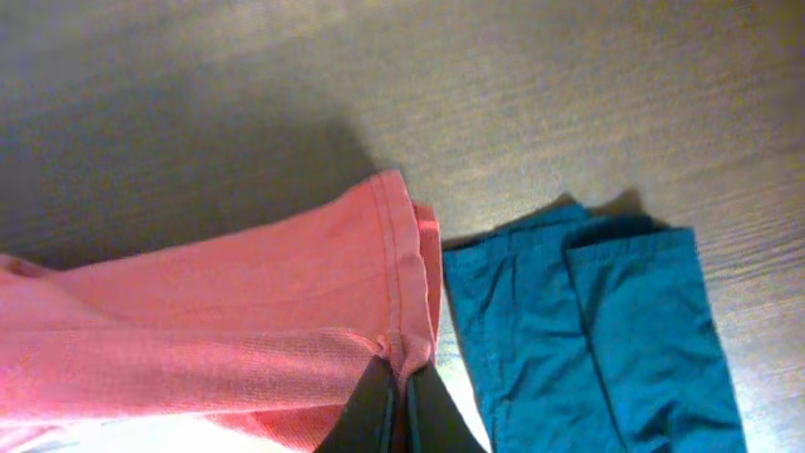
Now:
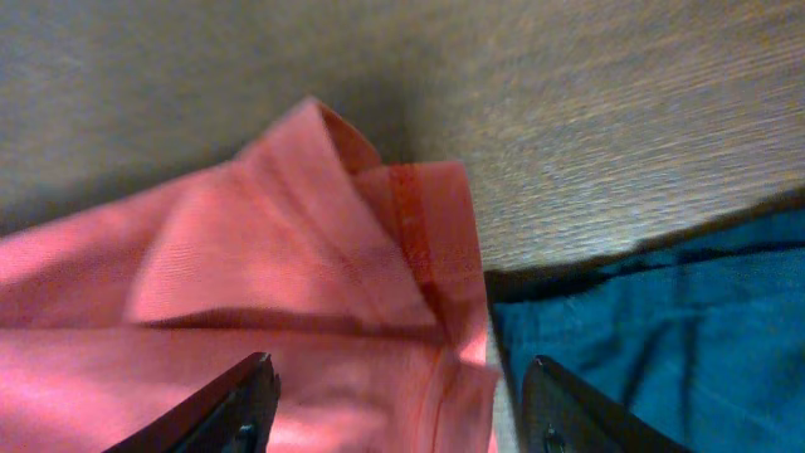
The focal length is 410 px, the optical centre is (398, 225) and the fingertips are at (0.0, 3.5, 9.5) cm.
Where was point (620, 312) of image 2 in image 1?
[488, 254]
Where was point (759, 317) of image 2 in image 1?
[536, 253]
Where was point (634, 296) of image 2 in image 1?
[493, 247]
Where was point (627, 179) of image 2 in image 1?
[489, 201]
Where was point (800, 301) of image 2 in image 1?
[549, 246]
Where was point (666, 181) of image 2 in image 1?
[505, 202]
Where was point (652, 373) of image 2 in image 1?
[501, 277]
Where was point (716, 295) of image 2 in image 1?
[521, 245]
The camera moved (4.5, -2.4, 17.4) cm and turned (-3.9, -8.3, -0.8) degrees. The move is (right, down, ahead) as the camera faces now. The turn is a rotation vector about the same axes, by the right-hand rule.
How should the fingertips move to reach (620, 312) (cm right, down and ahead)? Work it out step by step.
Match in image 1: (488, 254)
Lens distortion: small
Without the rotation = (488, 254) rotated by (3.9, 8.3, 0.8) degrees = (552, 228)
Parallax in y = 228 - 312 = -84 px
Pixels from centre = 228 - 225 = 3 px
Depth = (focal length * move down - pixels from centre * move ahead) / parallax = (410 * (-2.4) - 3 * 17.4) / (-84) = (-984 - 52.2) / (-84) = -1036.2 / (-84) = 12.3 cm
Right of the camera = (x - centre x) * depth / focal length = (620 - 398) * 12.3 / 410 = 6.7 cm
Down from the camera = (y - centre y) * depth / focal length = (312 - 225) * 12.3 / 410 = 2.6 cm
Offset = (right, down, depth) - fingertips = (6.7, 2.6, 12.3) - (0.0, 3.5, 9.5) = (6.7, -0.9, 2.8) cm
Between the fingers? no
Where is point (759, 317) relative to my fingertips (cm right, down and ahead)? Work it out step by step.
Match in image 1: (536, 253)
Lens distortion: small
Without the rotation = (536, 253) rotated by (3.9, 8.3, 0.8) degrees = (605, 228)
Parallax in x = 605 - 759 = -154 px
Pixels from centre = 605 - 398 = 207 px
Depth = (focal length * move right - pixels from centre * move ahead) / parallax = (410 * 4.5 - 207 * 17.4) / (-154) = (1845 - 3601.8) / (-154) = -1756.8 / (-154) = 11.4 cm
Right of the camera: about 10.2 cm
Down from the camera: about 2.6 cm
Offset = (right, down, depth) - fingertips = (10.2, 2.6, 11.4) - (0.0, 3.5, 9.5) = (10.2, -0.9, 1.9) cm
Between the fingers? no
